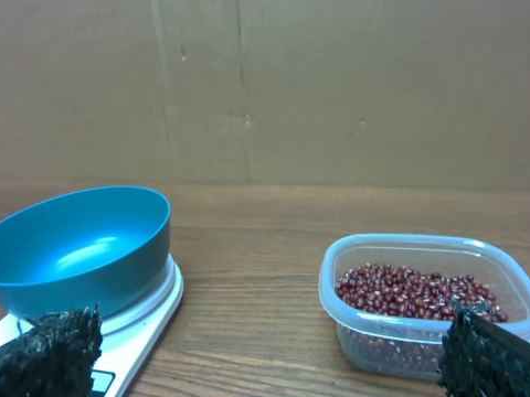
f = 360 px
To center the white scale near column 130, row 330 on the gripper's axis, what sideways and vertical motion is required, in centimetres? Move 12.9cm to the left and 16.6cm down.
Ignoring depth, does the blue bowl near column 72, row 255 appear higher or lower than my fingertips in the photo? The blue bowl near column 72, row 255 is higher in the photo.
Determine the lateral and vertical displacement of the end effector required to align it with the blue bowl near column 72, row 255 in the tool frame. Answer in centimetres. Move the gripper 22.1cm to the left and 14.5cm down.
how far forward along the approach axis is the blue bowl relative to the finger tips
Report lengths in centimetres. Around 24.9cm forward.
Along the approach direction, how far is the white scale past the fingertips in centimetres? Around 16.4cm to go.
